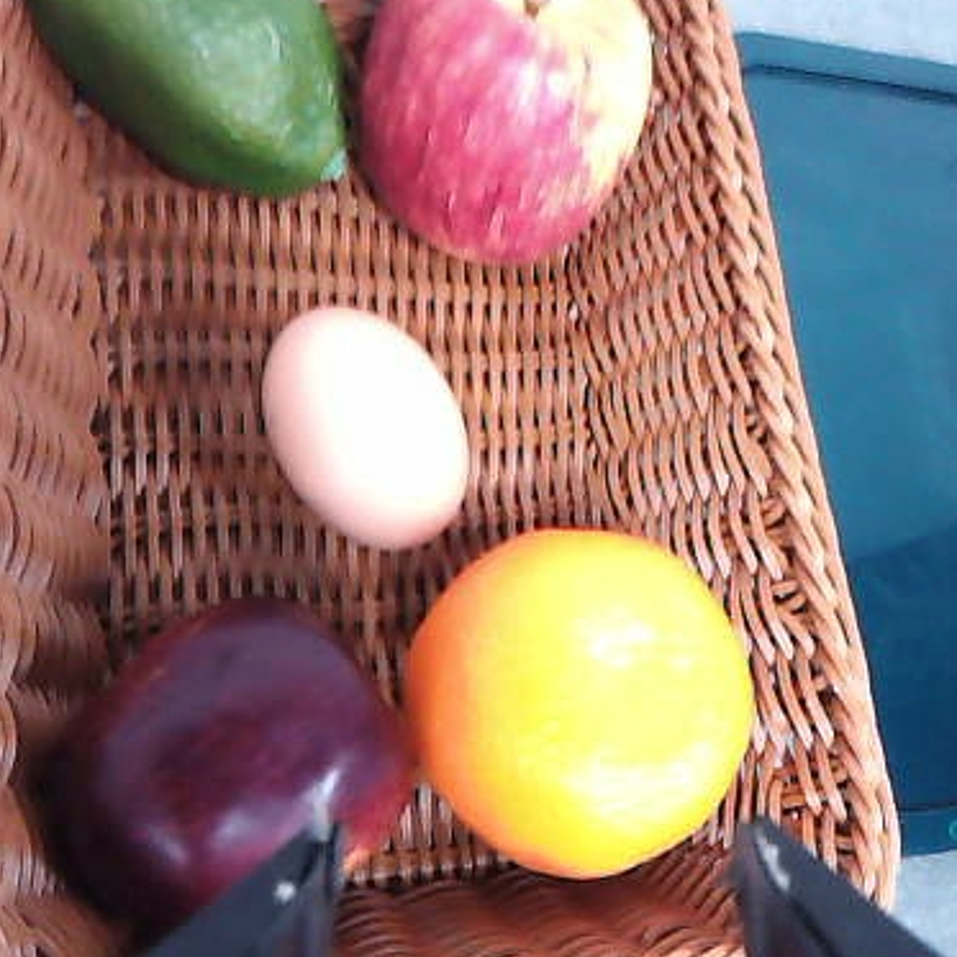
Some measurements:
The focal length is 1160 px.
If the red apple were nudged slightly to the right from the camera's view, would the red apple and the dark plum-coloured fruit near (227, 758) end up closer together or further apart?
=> Further apart
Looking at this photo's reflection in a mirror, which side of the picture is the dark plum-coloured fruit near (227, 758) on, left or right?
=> Right
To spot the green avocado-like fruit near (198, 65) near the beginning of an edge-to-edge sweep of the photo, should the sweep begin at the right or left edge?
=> Left
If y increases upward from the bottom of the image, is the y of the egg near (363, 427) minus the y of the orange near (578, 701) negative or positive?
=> Positive
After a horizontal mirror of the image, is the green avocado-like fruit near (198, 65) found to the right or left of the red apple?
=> Right
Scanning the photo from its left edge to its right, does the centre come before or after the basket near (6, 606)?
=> After
